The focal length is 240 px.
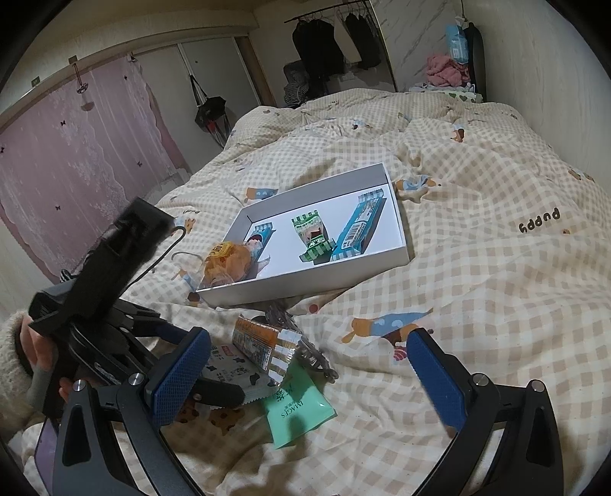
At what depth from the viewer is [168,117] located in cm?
135.8

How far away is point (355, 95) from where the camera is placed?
0.931 m

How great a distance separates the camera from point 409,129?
38.4 centimetres

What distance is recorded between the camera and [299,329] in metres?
0.222

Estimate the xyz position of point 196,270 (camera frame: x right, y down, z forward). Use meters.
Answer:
(-0.168, 0.014, 0.325)

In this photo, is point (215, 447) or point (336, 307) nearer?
point (215, 447)

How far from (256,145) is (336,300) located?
2.583ft

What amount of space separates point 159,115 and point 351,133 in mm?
1628

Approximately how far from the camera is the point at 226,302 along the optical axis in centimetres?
29.3

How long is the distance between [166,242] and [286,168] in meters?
0.273

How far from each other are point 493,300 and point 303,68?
275.3 cm

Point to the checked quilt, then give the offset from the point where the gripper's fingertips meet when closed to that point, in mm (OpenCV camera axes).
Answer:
(477,290), offset (100, -19, -16)

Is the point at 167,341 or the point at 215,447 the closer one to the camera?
the point at 215,447

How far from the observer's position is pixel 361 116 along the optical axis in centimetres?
61.1

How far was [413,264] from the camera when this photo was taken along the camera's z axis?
0.587 ft

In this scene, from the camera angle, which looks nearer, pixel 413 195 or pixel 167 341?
pixel 167 341

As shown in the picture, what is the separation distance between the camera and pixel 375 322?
16.7 cm

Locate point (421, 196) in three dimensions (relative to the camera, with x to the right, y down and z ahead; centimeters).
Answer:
(14.9, -8.6, 27.7)
